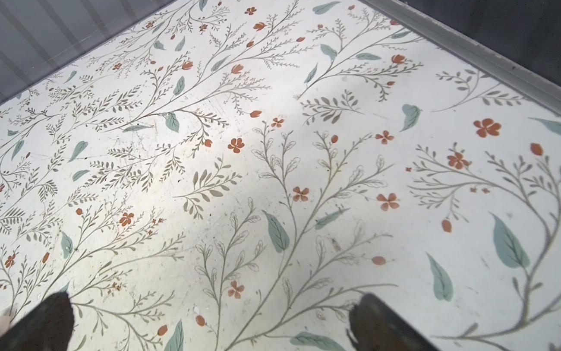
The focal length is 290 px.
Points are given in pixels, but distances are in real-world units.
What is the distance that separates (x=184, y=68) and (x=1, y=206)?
0.916 feet

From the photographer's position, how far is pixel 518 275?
212mm

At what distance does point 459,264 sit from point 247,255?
136mm

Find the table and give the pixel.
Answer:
(373, 80)

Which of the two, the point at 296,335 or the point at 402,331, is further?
the point at 296,335

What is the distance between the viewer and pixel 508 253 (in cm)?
21.8

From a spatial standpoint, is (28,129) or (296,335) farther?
(28,129)

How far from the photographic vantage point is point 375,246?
22.7 centimetres

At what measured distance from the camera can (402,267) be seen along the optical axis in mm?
220

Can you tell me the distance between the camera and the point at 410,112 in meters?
0.274

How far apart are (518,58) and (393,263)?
24.3 cm

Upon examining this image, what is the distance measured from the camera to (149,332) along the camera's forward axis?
215 millimetres

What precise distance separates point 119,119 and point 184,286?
0.715ft

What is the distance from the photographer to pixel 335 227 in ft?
0.774

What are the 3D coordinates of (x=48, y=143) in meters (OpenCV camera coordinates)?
(-0.309, -0.038, 0.328)

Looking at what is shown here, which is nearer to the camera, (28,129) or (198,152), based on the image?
(198,152)

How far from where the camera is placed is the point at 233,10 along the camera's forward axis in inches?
15.52

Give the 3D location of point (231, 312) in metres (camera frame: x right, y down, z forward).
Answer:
(-0.037, 0.092, 0.216)
